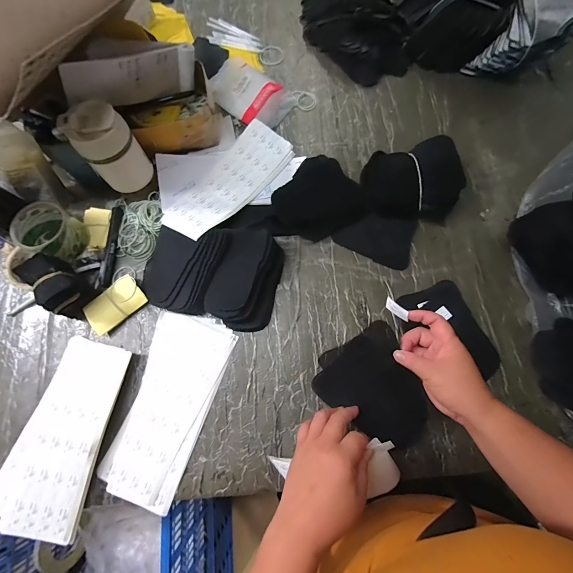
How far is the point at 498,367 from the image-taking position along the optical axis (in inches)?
18.46

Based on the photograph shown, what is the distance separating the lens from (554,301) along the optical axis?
18.94 inches

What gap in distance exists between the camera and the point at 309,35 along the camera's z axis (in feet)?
2.120

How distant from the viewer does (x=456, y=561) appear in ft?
0.738

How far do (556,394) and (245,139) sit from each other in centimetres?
65.5

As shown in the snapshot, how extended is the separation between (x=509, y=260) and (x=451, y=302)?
13.1 centimetres

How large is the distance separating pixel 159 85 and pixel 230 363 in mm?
489

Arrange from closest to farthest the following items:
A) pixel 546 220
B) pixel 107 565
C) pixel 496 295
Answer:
pixel 546 220 < pixel 496 295 < pixel 107 565

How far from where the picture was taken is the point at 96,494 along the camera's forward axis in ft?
1.437

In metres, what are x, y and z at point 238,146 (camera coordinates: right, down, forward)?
(-0.093, -0.271, 0.586)

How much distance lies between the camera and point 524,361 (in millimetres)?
466

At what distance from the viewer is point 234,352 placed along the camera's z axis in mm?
492

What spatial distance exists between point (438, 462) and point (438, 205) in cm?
39.9

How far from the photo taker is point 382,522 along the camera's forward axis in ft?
1.231

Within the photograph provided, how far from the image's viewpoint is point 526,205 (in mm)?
516

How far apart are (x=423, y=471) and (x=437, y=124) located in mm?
609

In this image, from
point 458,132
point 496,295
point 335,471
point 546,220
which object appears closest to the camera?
point 335,471

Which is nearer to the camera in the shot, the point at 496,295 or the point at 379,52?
the point at 496,295

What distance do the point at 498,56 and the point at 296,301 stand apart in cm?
58.0

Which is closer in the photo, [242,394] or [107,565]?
[242,394]

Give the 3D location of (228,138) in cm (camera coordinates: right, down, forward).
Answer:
(-11.3, -28.9, 59.5)

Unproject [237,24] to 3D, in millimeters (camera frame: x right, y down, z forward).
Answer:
(-106, -565, 656)

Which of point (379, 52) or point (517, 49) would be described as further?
point (379, 52)
